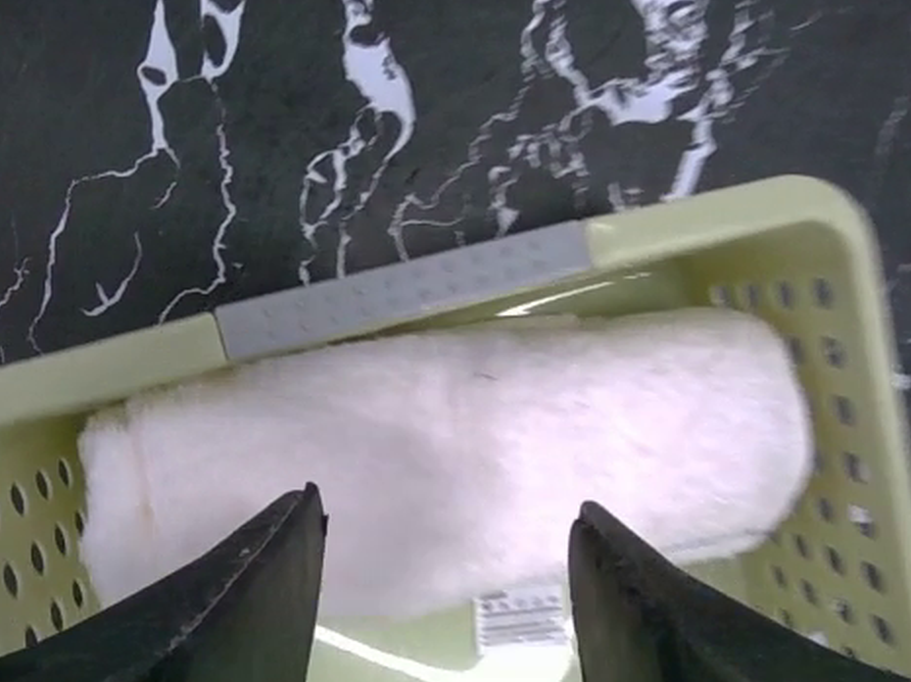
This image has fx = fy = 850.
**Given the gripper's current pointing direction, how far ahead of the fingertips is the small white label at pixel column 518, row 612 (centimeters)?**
About 4.4 centimeters.

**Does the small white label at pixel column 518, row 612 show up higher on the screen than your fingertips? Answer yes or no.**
No.

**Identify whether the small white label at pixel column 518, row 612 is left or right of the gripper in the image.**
Right.

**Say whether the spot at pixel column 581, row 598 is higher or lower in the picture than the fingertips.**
Lower.

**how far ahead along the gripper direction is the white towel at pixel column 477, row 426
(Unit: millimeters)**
About 38 millimeters.

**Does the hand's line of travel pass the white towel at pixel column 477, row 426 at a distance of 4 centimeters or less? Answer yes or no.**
Yes.

